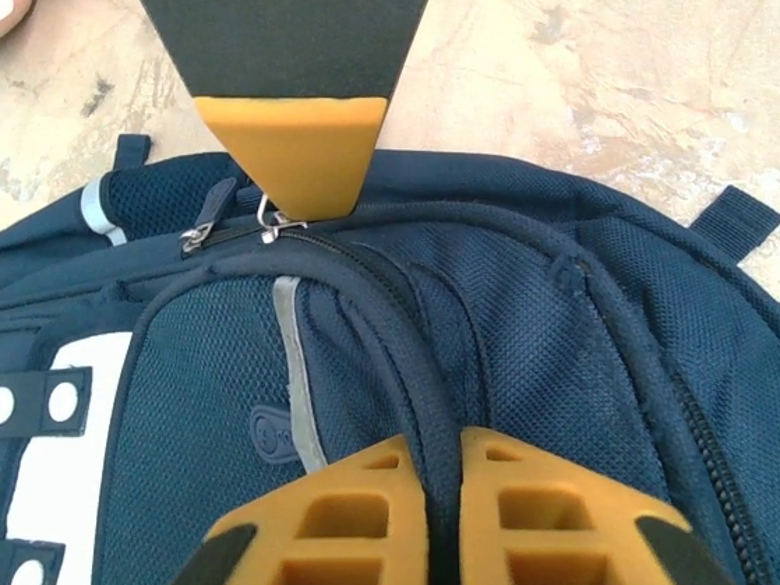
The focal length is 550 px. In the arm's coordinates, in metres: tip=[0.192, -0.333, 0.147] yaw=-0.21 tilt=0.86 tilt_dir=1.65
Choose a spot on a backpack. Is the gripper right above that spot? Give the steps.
Backpack: at (201, 349)
Spot straight below the gripper: (556, 463)
Error right in the image ≈ -0.060 m
Error up in the image ≈ 0.024 m
Image right, in the arm's axes = (cos(yaw), sin(yaw)) = (cos(-0.21), sin(-0.21)) = (0.978, -0.208)
Image up, in the arm's axes = (-sin(yaw), cos(yaw)) = (0.208, 0.978)
Move = error right × image right + error up × image up = -0.060 × (0.978, -0.208) + 0.024 × (0.208, 0.978) = (-0.054, 0.036) m
Target = tip + move = (0.192, -0.333) + (-0.054, 0.036) = (0.138, -0.297) m
Length of the move = √((-0.054)² + 0.036²) = 0.065 m
Lined up (within 0.02 m)? 0.065 ≥ 0.02, so no
